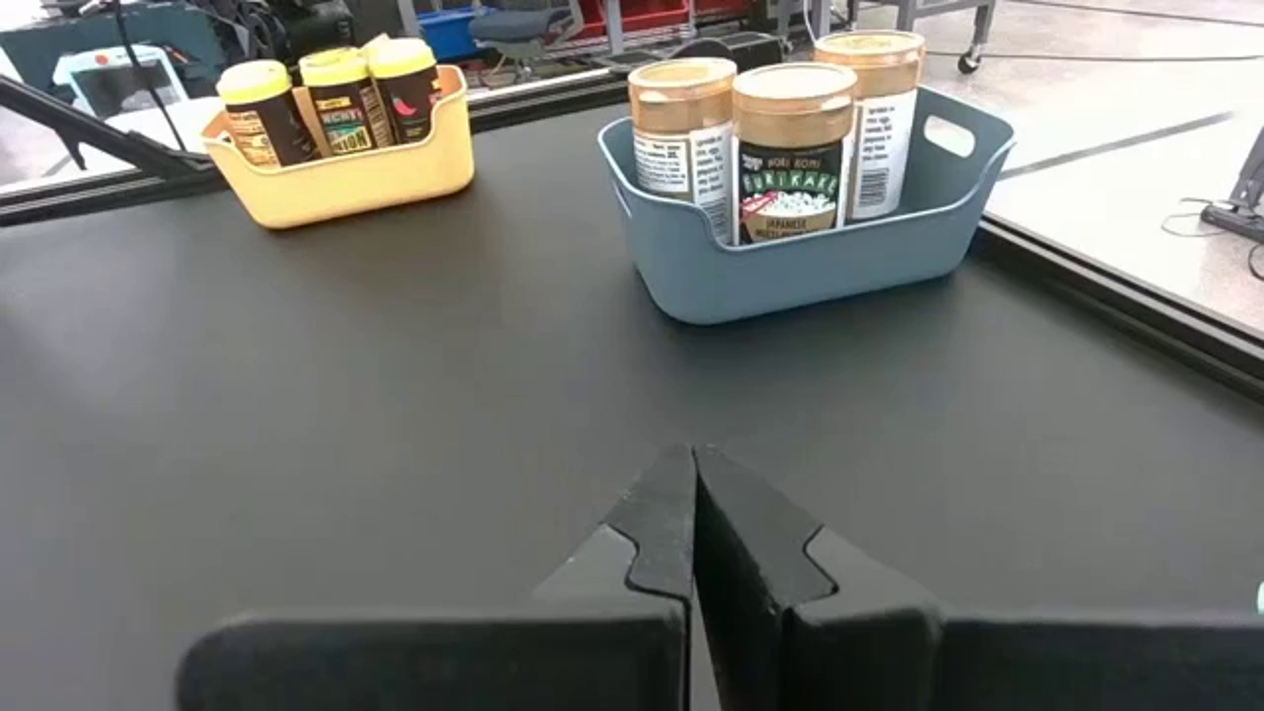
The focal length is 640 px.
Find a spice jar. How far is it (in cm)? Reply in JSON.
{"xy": [792, 97], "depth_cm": 28.5}
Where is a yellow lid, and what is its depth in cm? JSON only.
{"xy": [251, 81], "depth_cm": 46.5}
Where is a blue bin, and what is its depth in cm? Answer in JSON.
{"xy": [717, 283], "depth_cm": 31.9}
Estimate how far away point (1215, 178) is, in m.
2.309
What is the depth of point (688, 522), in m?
0.075
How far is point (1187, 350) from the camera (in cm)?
27.9
